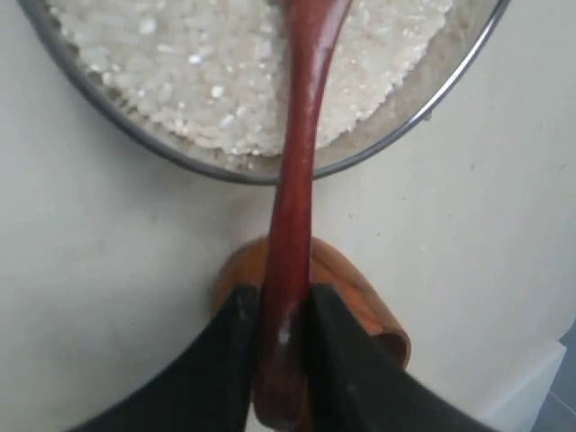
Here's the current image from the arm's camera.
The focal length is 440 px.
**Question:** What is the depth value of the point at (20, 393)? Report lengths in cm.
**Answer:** 19.0

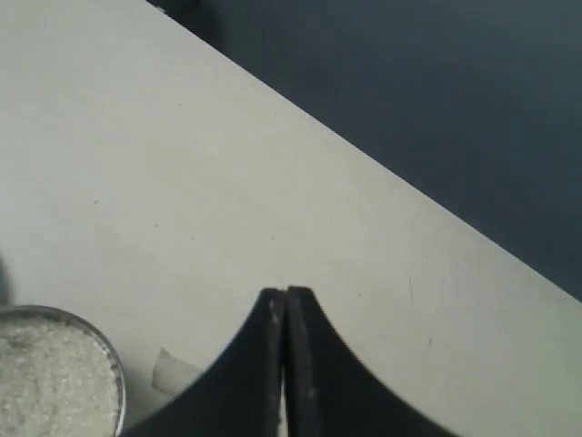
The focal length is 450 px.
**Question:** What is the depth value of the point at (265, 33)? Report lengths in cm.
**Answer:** 89.1

